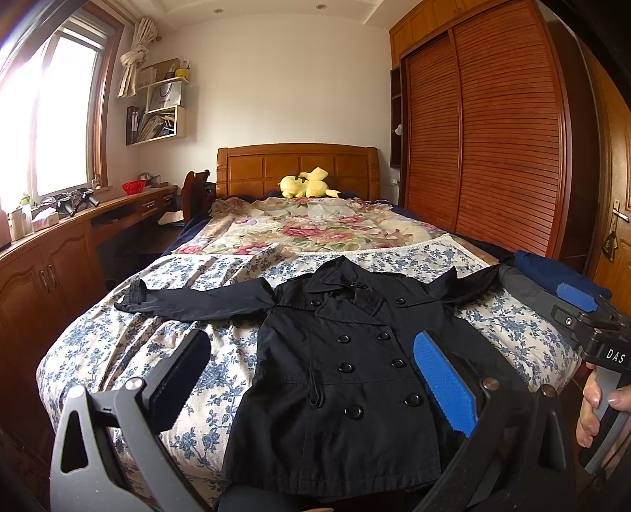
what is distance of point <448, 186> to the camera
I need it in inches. 50.2 inches.
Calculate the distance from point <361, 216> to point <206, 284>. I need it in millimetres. 1155 millimetres.
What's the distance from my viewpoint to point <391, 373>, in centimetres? 35.7 centimetres.
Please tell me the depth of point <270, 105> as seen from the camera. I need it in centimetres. 181.4 centimetres.
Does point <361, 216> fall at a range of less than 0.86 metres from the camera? No.
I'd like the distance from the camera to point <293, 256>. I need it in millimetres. 905 millimetres.
